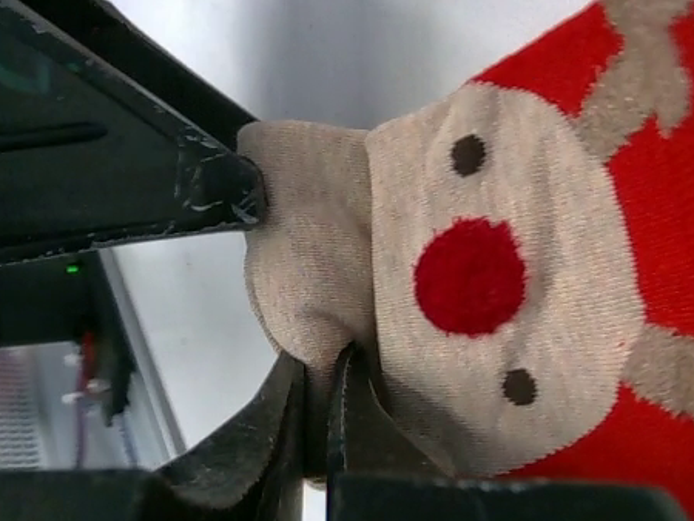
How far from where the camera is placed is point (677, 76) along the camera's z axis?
75mm

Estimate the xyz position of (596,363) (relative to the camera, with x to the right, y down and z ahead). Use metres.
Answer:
(0.038, 0.016, 0.092)

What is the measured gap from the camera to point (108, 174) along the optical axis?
0.124m

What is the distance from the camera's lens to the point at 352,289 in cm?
13.1

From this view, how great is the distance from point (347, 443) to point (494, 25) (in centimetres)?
8.7

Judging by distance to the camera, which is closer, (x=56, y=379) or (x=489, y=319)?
(x=489, y=319)

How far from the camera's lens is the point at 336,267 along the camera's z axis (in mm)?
130

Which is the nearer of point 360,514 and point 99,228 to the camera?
point 360,514

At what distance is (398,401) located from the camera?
0.404 feet

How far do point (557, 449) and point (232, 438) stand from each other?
5.2cm

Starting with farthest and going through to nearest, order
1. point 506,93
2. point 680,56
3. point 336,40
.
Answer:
1. point 336,40
2. point 506,93
3. point 680,56

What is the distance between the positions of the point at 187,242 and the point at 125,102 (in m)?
0.168

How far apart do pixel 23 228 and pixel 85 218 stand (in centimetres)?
1.4

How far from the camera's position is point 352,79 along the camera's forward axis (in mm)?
165

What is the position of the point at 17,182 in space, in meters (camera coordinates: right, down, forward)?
(-0.068, -0.016, 0.125)

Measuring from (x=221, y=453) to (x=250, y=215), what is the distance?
0.193 feet

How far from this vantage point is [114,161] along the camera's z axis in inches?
4.87

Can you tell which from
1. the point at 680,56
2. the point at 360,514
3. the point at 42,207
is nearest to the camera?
the point at 360,514

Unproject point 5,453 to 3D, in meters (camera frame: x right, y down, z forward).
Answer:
(-0.374, 0.212, 0.650)

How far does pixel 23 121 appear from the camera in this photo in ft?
0.399

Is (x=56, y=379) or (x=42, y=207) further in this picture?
(x=56, y=379)

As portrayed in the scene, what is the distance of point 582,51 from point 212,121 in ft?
0.345

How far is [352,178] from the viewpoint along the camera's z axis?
0.430 ft
